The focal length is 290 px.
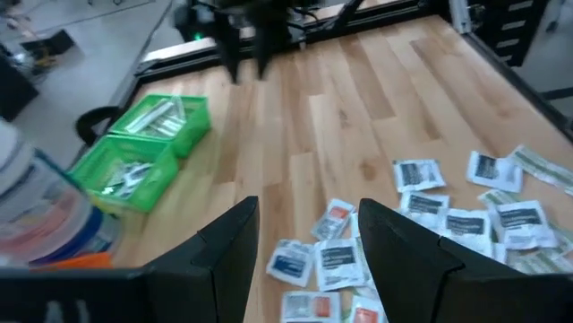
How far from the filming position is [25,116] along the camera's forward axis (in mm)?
2850

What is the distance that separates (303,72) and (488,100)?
0.332 m

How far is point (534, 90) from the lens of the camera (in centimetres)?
42.4

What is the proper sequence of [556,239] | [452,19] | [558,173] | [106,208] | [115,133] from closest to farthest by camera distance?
[556,239], [558,173], [106,208], [115,133], [452,19]

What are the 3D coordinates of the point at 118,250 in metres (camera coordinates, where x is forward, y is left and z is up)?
(0.405, 0.239, -0.122)

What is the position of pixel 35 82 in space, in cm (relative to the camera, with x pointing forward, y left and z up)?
(336.9, 297.3, 95.9)

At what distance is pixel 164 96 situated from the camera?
55.5cm

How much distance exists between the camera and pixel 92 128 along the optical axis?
612 millimetres

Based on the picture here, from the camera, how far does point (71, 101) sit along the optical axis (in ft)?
9.322

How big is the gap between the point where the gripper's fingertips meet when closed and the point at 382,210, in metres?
0.027

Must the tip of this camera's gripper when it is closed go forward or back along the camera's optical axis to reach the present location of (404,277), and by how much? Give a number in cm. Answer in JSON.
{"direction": "back", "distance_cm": 3.5}

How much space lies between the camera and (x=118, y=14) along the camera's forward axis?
14.431 ft

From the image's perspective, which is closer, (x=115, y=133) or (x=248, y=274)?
(x=248, y=274)

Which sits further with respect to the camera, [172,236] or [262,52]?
[172,236]

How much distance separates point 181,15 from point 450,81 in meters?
0.426

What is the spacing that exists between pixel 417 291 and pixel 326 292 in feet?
0.852

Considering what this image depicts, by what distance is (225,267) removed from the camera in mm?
62

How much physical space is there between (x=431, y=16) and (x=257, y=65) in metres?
0.518

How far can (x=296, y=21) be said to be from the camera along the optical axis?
2.265 feet

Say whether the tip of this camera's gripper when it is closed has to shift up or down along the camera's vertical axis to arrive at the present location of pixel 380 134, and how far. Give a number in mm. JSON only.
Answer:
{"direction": "up", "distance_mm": 64}

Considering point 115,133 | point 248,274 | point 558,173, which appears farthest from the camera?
point 115,133

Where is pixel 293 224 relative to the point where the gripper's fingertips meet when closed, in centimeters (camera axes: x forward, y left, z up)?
(26.2, 0.4, -5.9)

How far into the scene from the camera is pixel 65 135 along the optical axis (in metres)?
2.433

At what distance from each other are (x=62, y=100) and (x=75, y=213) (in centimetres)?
333.2

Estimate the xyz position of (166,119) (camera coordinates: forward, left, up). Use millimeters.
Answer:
(519, 219, 79)

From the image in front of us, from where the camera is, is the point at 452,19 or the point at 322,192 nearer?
the point at 322,192

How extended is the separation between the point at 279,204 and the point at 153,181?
19.6 cm
